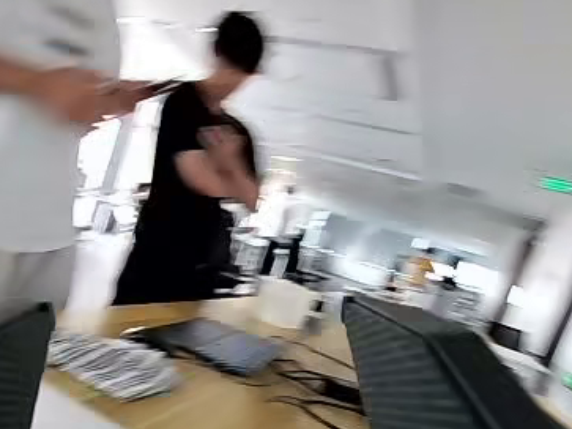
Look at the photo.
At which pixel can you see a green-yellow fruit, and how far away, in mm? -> I don't see the green-yellow fruit anywhere in the frame.
